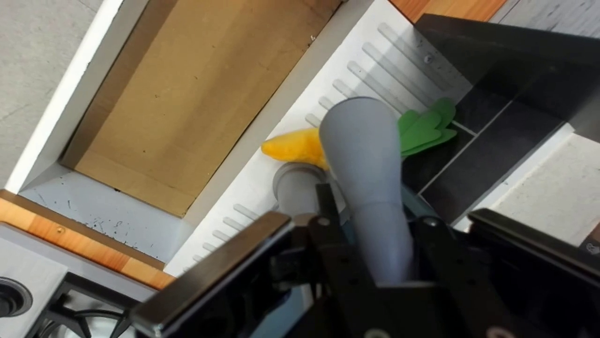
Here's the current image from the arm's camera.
Q: Hey, which is nearer the camera, the grey faucet or pixel (288,251)? (Use 'None' if it's out of view.)
A: Pixel (288,251).
Q: Which sits further from the lens, pixel (236,14) or pixel (575,19)?
A: Pixel (236,14).
